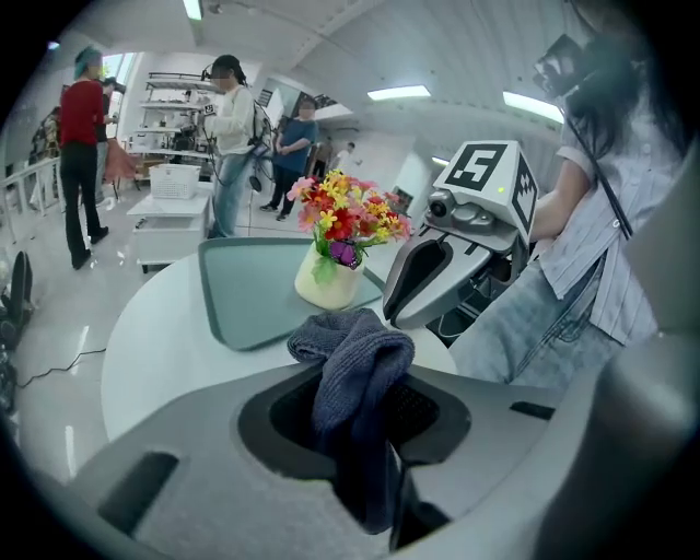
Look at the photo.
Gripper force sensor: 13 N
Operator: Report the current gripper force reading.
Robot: The gripper force sensor reads 13 N.
Operator: Which is more close to camera, the surface at [263, 243] or the dark blue-grey cloth located at [356, 362]?
Robot: dark blue-grey cloth located at [356, 362]
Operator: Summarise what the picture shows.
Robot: A gripper holds a dark blue-grey cloth over a round white table with a tray and a vase of colourful flowers, while several people stand around the room.
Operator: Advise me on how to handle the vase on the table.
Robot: Grip gently and keep it upright.
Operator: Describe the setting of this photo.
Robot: It is a bright indoor workspace with white walls, shelving and ceiling lights.
Operator: i need the depth for the surface at [485, 202]
Use mm. Number only.
Robot: 98
Operator: Could you estimate how far the surface at [410, 397] is from the camera, in mm? Number only.
Robot: 70
